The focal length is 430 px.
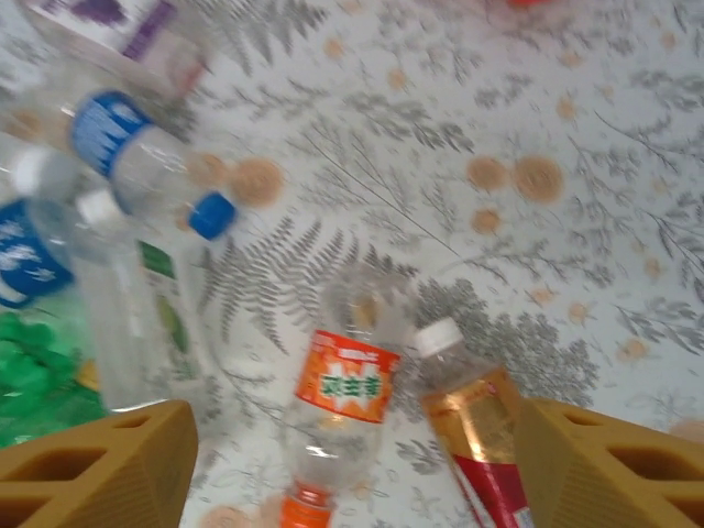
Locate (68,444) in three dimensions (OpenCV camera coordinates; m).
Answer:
(-0.048, 0.030, 0.072)

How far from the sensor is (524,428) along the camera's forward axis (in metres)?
0.090

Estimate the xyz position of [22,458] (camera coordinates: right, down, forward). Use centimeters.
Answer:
(-5.2, 3.1, 6.7)

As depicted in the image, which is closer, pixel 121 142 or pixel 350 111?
pixel 121 142

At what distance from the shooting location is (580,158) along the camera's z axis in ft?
1.113

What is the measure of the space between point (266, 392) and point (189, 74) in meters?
0.250

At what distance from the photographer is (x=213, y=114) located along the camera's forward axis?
339mm

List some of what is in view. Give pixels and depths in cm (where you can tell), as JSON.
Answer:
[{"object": "gold-and-red bottle", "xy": [485, 435], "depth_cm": 23.9}, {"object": "orange-labelled clear bottle", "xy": [345, 392]}]

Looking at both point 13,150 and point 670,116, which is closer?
point 13,150

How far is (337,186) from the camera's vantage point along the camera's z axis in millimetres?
329

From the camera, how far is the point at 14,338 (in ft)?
0.843

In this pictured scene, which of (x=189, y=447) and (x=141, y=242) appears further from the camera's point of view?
(x=141, y=242)

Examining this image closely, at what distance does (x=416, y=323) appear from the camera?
0.309 m

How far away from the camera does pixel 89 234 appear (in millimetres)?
271

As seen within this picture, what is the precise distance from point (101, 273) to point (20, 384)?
79 mm

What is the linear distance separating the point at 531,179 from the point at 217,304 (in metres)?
0.254

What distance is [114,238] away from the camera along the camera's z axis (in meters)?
0.274

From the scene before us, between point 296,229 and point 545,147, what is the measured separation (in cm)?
20.5
